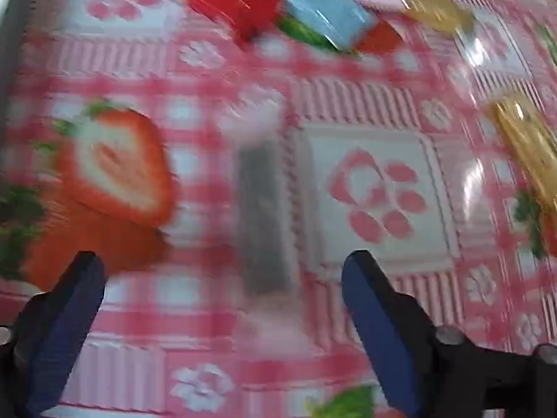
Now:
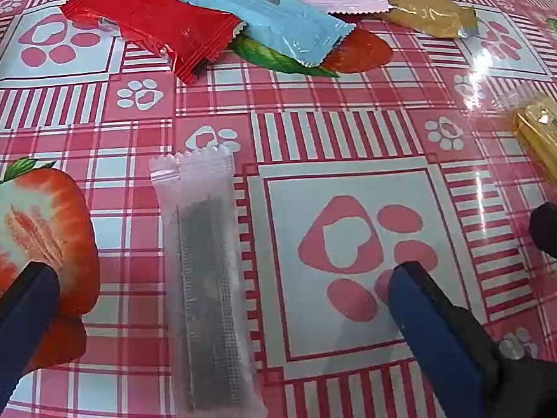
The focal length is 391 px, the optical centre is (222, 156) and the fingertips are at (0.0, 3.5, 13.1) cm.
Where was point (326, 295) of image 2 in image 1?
[348, 222]
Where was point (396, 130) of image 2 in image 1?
[401, 105]
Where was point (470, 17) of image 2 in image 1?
[469, 17]
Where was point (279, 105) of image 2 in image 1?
[314, 74]
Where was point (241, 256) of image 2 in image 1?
[286, 187]
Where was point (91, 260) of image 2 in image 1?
[166, 184]
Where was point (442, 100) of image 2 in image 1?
[438, 86]
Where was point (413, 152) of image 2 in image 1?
[412, 124]
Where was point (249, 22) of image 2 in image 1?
[291, 3]
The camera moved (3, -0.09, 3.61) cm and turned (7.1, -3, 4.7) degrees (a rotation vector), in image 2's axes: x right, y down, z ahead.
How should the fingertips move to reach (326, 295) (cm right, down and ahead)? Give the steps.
In image 1: (348, 222)
Lens distortion: significant, but it mostly cancels in the depth
Without the rotation = (348, 222) rotated by (-7.1, 3, -4.7) degrees = (382, 263)
Disparity in x = 382 − 326 = 56 px
Pixels from centre = 382 − 222 = 160 px
Depth = (focal length × move right − pixels from centre × move ahead) / disparity = (391 × 3 − 160 × 3.61) / 56 = (1173 − 577.6) / 56 = 595.4 / 56 = 10.6 cm
Right of the camera ≈ 3.0 cm
Down from the camera ≈ 4.1 cm
Offset = (right, down, depth) − fingertips = (3.0, 4.1, 10.6) − (0.0, 3.5, 13.1) = (3.0, 0.6, -2.5) cm
Would the fingertips close on that exact spot? maybe
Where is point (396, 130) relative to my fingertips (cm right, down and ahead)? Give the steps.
In image 1: (401, 105)
Lens distortion: too large to triangulate
Depth ≈ 14.5 cm
Right of the camera ≈ 7.0 cm
Down from the camera ≈ -1.0 cm
Offset = (right, down, depth) − fingertips = (7.0, -1.0, 14.5) − (0.0, 3.5, 13.1) = (7.0, -4.5, 1.4) cm
Would the fingertips close on that exact spot? no
